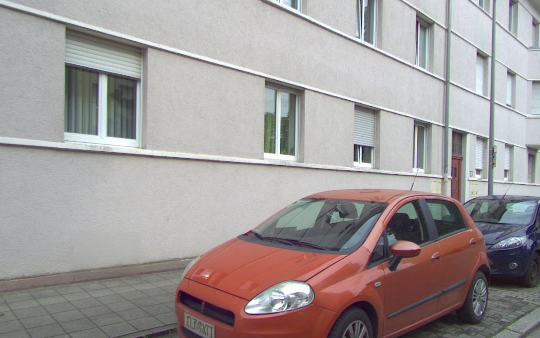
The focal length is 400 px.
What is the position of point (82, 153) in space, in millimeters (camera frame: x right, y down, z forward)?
(-2571, -213, 5356)

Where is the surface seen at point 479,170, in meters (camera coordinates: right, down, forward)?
(8.06, 0.09, 16.48)

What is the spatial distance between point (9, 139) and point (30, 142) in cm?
24

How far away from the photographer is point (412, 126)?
12.1 meters

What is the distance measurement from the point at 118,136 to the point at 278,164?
10.3 feet

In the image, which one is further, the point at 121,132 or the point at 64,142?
the point at 121,132

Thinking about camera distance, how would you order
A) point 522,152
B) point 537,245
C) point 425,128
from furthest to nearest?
1. point 522,152
2. point 425,128
3. point 537,245

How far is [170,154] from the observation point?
20.7ft

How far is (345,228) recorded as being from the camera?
4.89 metres

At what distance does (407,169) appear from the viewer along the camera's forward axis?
38.7ft

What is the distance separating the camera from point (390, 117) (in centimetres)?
1121

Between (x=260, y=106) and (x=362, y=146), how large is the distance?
12.7 feet

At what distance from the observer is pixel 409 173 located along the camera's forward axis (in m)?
11.9

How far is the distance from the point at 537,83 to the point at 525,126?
2.32 meters

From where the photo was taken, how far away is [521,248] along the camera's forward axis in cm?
674

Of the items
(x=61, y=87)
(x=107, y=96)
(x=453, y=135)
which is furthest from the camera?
(x=453, y=135)

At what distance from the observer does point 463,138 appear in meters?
15.1

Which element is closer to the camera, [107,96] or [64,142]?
[64,142]

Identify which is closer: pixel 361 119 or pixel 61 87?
pixel 61 87

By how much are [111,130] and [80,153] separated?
101 centimetres

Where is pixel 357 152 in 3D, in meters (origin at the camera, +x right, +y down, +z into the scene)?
(2.20, -0.39, 10.56)

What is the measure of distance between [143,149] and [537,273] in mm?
6576

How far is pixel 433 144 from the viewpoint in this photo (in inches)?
514
